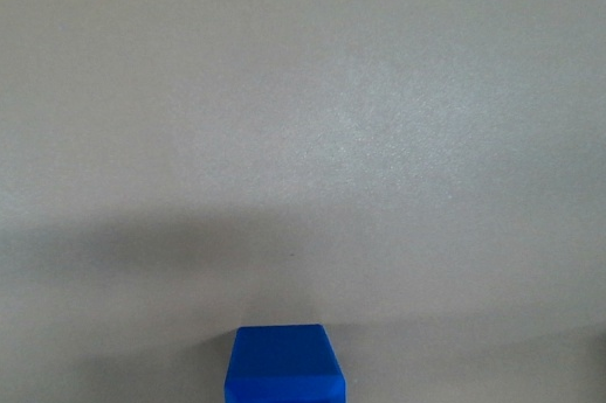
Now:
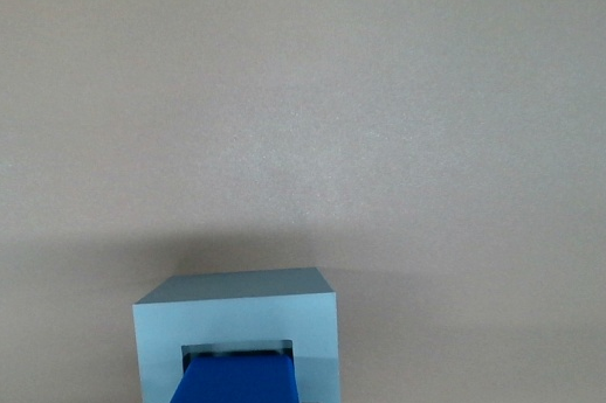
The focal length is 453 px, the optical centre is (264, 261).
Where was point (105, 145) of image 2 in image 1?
[566, 171]
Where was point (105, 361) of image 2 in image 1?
out of view
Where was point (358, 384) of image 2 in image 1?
out of view
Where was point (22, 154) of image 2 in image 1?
[466, 189]
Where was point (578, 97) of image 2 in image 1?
out of view
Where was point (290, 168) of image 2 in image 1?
out of view
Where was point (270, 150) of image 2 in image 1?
out of view
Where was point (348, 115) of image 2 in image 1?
out of view
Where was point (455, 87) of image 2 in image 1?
out of view
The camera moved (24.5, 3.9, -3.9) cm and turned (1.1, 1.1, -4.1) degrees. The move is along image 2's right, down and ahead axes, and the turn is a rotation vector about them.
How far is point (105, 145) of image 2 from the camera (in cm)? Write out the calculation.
Same point in image 1: (566, 171)
Lens distortion: small
Corrected for the turn = (566, 171) rotated by (-1.1, -1.1, 4.1) degrees = (558, 202)
Disparity in x = 558 - 105 = 453 px
Pixels from centre = 558 - 264 = 294 px
Depth = (focal length * move right - pixels from centre * move ahead) / disparity = (453 * 24.5 - 294 * (-3.9)) / 453 = (11098.5 - (-1146.6)) / 453 = 12245.1 / 453 = 27.0 cm
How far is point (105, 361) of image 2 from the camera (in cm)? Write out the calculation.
Same point in image 1: out of view, so can't triangulate
Estimated depth: about 28.6 cm
